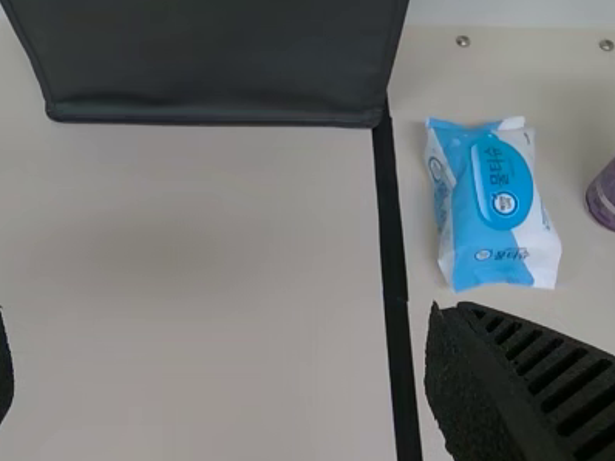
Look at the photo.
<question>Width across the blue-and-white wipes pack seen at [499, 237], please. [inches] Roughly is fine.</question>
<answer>Best guess: 3 inches.</answer>
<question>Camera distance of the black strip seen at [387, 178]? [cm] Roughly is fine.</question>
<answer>Depth: 52 centimeters.</answer>
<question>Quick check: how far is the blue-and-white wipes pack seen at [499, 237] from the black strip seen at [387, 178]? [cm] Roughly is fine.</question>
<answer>roughly 11 centimeters</answer>
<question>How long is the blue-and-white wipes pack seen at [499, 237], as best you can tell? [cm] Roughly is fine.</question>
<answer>close to 13 centimeters</answer>
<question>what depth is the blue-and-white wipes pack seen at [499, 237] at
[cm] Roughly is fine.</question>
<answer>Roughly 44 centimeters.</answer>
